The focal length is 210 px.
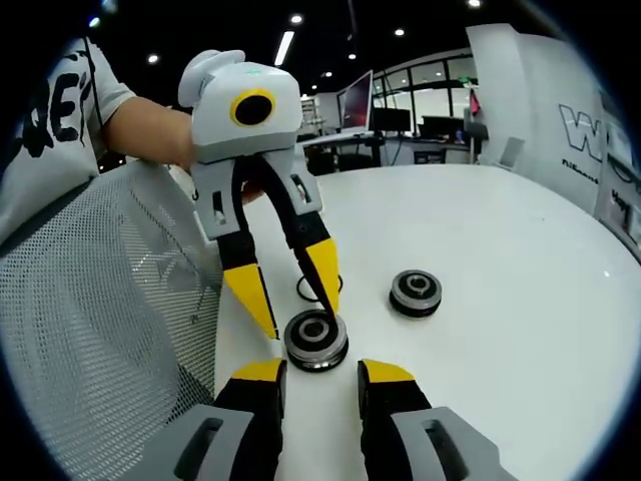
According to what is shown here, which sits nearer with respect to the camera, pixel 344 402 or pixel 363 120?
pixel 344 402

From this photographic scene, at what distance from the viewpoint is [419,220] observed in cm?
28.5

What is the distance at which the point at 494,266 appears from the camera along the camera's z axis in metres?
0.181

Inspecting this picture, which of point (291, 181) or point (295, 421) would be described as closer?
point (295, 421)

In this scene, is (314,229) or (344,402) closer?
(344,402)

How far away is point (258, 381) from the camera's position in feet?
0.265

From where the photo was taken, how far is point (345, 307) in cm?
17.0

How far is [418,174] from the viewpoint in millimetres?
522

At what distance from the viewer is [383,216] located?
12.06 inches

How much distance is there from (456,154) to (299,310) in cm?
236.4

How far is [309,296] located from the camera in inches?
7.37

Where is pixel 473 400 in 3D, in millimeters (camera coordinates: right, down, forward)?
(94, 90, 83)

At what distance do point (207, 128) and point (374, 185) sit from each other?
40.4 cm

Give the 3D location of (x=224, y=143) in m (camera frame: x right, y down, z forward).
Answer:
(-0.063, -0.072, 0.113)

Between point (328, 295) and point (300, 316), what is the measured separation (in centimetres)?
2.9

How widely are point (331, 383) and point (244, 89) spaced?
187 mm

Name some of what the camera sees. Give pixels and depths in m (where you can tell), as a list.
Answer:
- thin black rubber ring (299, 293)
- wheel (315, 338): 0.126 m

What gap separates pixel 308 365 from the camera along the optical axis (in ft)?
0.389
